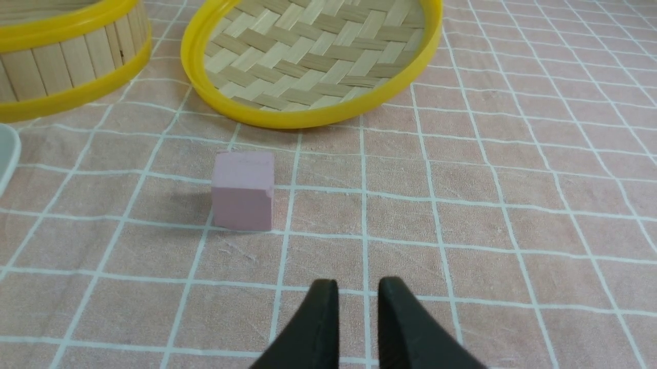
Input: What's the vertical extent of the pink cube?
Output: I'd say 3.4 cm.
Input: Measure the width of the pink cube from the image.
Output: Probably around 3.4 cm.
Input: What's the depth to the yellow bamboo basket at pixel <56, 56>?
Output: It's 32.8 cm away.
